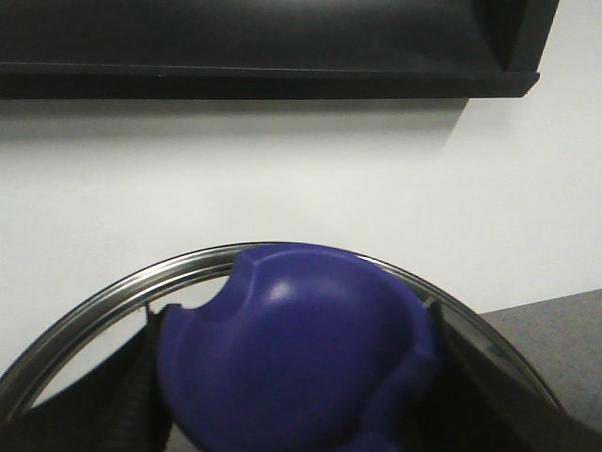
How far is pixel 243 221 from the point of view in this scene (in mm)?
426

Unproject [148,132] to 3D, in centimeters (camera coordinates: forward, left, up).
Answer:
(37.0, 12.2, 5.9)

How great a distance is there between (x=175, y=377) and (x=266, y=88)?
26.7cm

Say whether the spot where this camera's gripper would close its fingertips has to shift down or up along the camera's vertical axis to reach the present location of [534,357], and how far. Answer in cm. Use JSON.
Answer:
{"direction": "down", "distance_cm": 14.4}

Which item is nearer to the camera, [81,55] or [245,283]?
[245,283]

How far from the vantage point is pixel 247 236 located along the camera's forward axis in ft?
1.420

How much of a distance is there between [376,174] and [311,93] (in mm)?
143

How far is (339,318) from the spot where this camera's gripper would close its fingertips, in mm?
12

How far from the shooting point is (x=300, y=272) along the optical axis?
0.118 metres

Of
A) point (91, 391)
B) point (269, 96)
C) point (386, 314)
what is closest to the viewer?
point (91, 391)

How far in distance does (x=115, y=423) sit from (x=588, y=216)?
2.162ft

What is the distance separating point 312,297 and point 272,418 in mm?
30

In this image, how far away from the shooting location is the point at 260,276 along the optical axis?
0.370ft

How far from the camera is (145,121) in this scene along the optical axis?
36.6 centimetres

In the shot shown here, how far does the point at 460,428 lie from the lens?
9.7 centimetres

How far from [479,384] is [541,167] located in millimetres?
514

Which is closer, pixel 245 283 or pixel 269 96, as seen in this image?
pixel 245 283

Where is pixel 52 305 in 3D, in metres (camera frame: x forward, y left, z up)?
(0.393, 0.209, -0.082)

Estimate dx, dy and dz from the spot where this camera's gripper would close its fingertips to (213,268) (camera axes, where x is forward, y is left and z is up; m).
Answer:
(0.064, 0.034, 0.009)

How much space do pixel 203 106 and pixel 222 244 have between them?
0.125 m

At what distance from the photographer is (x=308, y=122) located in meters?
0.416

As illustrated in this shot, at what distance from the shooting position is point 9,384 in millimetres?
137

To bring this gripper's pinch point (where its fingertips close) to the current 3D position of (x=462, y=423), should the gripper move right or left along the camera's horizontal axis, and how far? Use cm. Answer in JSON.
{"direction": "right", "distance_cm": 3.3}

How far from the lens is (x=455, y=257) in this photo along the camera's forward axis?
54.8 centimetres

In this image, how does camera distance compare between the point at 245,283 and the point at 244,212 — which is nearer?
the point at 245,283

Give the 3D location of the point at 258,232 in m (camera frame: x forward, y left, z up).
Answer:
(0.435, 0.041, -0.023)

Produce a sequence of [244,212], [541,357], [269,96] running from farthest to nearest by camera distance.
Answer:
[541,357] → [244,212] → [269,96]
